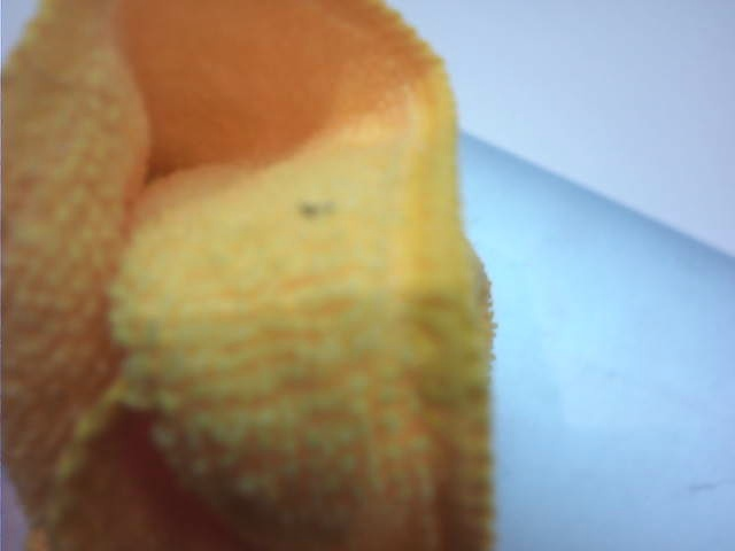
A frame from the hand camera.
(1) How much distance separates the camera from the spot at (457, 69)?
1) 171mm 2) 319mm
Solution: 1
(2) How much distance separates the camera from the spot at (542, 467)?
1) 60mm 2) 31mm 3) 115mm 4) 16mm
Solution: 3
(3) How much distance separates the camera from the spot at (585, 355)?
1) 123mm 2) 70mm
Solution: 1
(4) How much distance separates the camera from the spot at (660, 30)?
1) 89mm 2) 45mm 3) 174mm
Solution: 3
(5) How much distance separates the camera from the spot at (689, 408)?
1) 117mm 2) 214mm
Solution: 1
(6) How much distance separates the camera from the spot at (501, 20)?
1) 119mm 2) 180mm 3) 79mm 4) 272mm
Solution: 2
